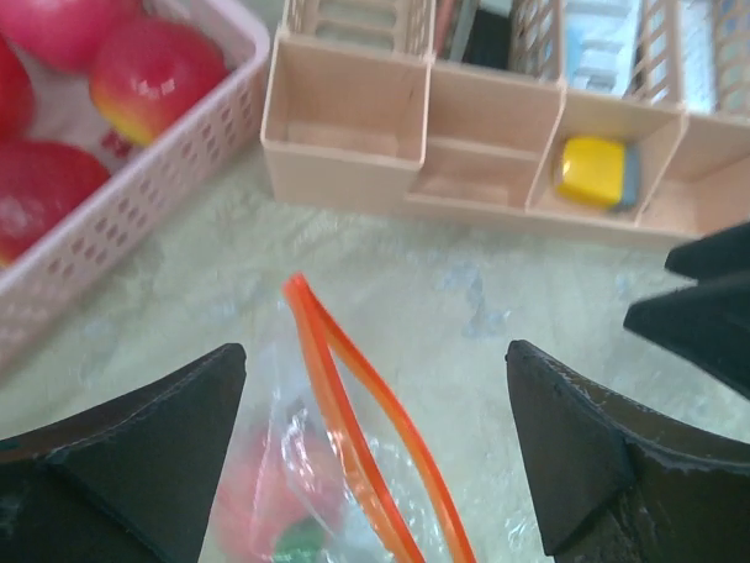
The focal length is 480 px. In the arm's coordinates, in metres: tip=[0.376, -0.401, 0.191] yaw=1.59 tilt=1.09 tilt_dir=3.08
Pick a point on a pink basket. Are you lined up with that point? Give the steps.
Pink basket: pixel (40, 285)
Spot straight below the gripper: (349, 369)
Gap right in the picture ≈ -0.156 m
Gap up in the picture ≈ 0.040 m
Picture right, in the arm's axes = (cos(yaw), sin(yaw)) = (cos(1.59), sin(1.59)) = (-0.019, 1.000)
Picture up, in the arm's axes = (-sin(yaw), cos(yaw)) = (-1.000, -0.019)
Move = gap right × picture right + gap up × picture up = -0.156 × (-0.019, 1.000) + 0.040 × (-1.000, -0.019) = (-0.037, -0.157) m
Target = tip + move = (0.376, -0.401) + (-0.037, -0.157) = (0.339, -0.558) m
Length of the move = √((-0.037)² + (-0.157)²) = 0.161 m
Lined up (within 0.02 m)? 0.161 ≥ 0.02, so no
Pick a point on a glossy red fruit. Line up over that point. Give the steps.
Glossy red fruit: pixel (157, 66)
Spot straight below the gripper: (349, 369)
Gap right in the picture ≈ -0.109 m
Gap up in the picture ≈ 0.159 m
Picture right, in the arm's axes = (cos(yaw), sin(yaw)) = (cos(1.59), sin(1.59)) = (-0.019, 1.000)
Picture up, in the arm's axes = (-sin(yaw), cos(yaw)) = (-1.000, -0.019)
Move = gap right × picture right + gap up × picture up = -0.109 × (-0.019, 1.000) + 0.159 × (-1.000, -0.019) = (-0.157, -0.112) m
Target = tip + move = (0.376, -0.401) + (-0.157, -0.112) = (0.219, -0.513) m
Length of the move = √((-0.157)² + (-0.112)²) = 0.193 m
Lined up already (within 0.02 m)? 0.193 ≥ 0.02, so no
